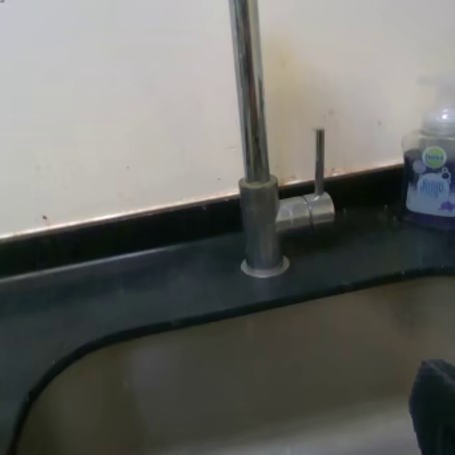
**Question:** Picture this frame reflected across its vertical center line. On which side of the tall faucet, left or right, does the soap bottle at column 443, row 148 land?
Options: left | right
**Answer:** left

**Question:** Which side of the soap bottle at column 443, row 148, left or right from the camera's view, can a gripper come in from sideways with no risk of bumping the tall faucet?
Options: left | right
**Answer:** right

